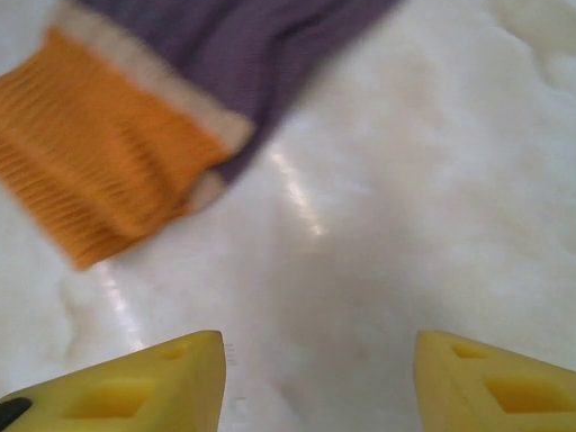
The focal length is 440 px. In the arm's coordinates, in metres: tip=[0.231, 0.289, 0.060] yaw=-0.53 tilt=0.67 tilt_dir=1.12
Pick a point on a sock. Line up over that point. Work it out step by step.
Sock: at (228, 24)
Where the gripper would land: (329, 328)
Offset right in the picture: about -0.032 m
Offset up in the picture: about 0.100 m
Picture right, in the arm's axes = (cos(yaw), sin(yaw)) = (cos(-0.53), sin(-0.53)) = (0.863, -0.506)
Picture up, in the arm's axes = (-sin(yaw), cos(yaw)) = (0.506, 0.863)
Move = offset right * picture right + offset up * picture up = -0.032 * (0.863, -0.506) + 0.100 * (0.506, 0.863) = (0.023, 0.102) m
Goal = tip + move = (0.231, 0.289) + (0.023, 0.102) = (0.254, 0.391) m
Length of the move = sqrt(0.023^2 + 0.102^2) = 0.105 m
Already lined up (within 0.02 m)? 0.105 >= 0.02, so no
